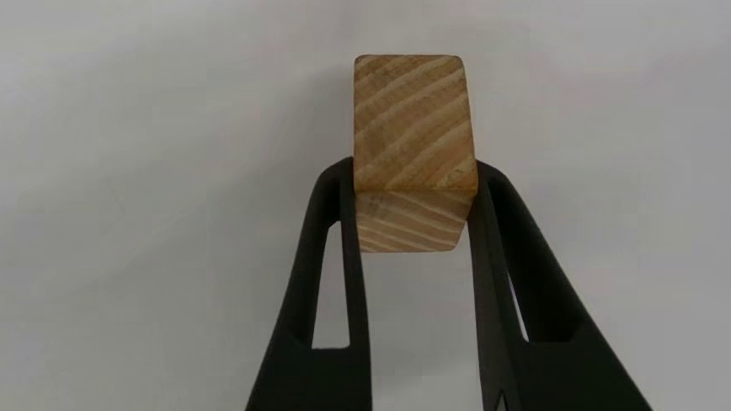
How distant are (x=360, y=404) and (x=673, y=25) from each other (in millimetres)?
146

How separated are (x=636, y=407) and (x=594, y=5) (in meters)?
0.122

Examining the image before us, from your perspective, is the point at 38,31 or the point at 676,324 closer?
the point at 38,31

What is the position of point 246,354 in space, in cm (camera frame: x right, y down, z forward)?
(-4.1, 5.2, 18.8)

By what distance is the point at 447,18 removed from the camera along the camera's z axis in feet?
0.505

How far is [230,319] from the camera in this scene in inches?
7.23

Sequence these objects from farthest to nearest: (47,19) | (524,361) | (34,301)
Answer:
(34,301) → (47,19) → (524,361)

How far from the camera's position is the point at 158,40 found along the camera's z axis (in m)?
0.154

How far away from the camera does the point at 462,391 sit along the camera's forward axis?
19.6 cm

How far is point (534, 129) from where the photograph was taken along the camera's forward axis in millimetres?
165

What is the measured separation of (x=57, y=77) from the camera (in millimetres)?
157

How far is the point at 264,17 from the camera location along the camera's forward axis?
0.501 ft

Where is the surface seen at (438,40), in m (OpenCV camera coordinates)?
(0.021, -0.048, 0.156)

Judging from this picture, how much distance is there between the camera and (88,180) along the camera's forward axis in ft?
0.547

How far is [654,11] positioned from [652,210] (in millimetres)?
62

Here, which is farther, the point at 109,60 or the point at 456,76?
the point at 109,60

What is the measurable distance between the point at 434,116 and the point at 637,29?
0.264 ft
